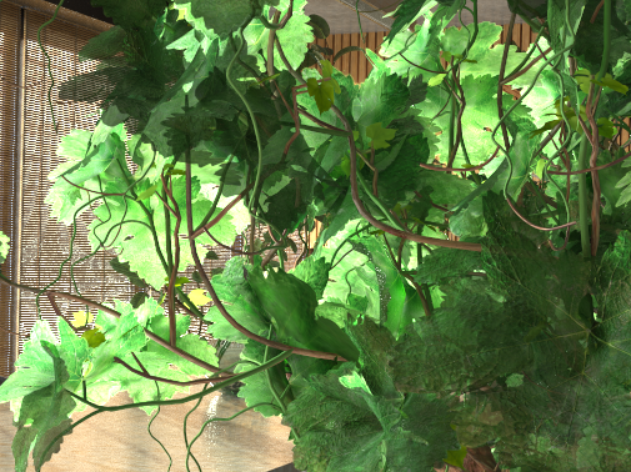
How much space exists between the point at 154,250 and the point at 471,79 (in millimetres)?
294

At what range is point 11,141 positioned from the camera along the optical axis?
23.2 ft

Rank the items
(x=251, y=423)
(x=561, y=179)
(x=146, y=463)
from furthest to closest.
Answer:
(x=251, y=423)
(x=146, y=463)
(x=561, y=179)

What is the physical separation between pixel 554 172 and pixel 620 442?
0.47 ft

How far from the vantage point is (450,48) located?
899mm

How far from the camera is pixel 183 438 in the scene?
11.6 ft

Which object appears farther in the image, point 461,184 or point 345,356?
point 461,184

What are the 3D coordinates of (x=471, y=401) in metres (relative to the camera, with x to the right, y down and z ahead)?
(0.05, 0.06, 0.37)

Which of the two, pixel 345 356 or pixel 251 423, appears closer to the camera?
pixel 345 356

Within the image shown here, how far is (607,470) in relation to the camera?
35cm

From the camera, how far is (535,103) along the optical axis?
1014 millimetres

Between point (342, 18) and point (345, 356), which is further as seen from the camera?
point (342, 18)

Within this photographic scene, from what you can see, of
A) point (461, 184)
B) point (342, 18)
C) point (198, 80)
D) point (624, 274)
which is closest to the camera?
point (624, 274)

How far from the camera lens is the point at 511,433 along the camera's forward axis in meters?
0.36

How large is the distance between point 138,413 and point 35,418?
3.55 meters

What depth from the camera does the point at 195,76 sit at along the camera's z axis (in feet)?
1.93

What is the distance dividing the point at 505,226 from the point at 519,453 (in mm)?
291

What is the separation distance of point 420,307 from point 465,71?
0.27m

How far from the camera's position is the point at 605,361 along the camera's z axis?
0.37 meters

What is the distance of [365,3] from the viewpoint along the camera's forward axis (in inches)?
233

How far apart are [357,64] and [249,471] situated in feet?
22.9

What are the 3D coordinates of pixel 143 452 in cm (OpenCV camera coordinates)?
(-50, 64, 328)

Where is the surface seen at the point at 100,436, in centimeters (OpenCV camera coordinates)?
(-68, 64, 357)
